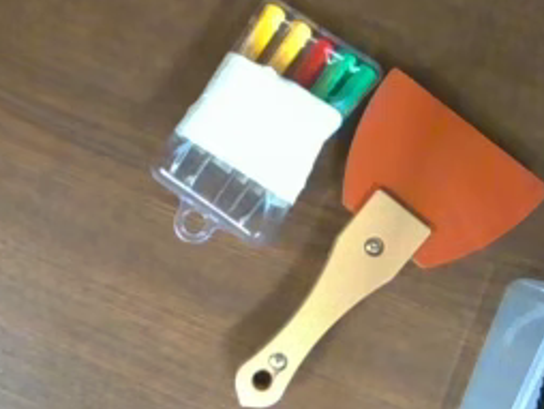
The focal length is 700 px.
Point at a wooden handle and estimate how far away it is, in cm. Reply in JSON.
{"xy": [382, 238], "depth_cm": 34.9}
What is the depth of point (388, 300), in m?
0.363
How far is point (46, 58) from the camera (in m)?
0.386
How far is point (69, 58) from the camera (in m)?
0.384
